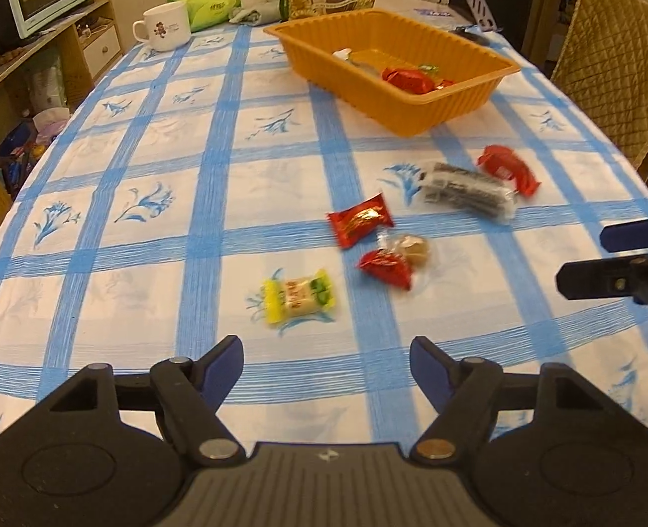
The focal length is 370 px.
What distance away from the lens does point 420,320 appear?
241 millimetres

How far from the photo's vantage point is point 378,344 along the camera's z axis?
0.758 feet

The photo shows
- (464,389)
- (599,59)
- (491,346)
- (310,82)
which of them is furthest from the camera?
(599,59)

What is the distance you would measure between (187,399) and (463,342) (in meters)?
0.197

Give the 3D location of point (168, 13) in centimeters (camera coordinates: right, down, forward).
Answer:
(-27.8, -44.2, 50.8)

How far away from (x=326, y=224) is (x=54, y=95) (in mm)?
1253

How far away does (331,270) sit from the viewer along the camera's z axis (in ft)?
0.874

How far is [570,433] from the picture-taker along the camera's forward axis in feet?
0.185

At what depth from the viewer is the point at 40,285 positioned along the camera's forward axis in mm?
258

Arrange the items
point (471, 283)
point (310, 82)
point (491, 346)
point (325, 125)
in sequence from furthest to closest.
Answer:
point (310, 82), point (325, 125), point (471, 283), point (491, 346)

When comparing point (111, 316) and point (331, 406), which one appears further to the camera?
point (111, 316)

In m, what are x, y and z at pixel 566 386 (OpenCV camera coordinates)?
(0.062, 0.032, 0.077)

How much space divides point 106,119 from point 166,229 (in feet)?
0.891

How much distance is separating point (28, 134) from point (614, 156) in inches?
57.00

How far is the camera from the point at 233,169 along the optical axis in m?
0.337

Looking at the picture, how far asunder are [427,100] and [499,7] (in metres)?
0.993

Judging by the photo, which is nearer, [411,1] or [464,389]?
[464,389]

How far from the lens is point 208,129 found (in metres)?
0.383

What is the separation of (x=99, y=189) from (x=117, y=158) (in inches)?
2.09

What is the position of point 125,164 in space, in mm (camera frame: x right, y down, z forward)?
(-217, -106, 353)

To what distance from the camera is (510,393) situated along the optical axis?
0.272ft

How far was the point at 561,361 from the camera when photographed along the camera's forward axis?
0.216m

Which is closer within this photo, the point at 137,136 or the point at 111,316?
the point at 111,316
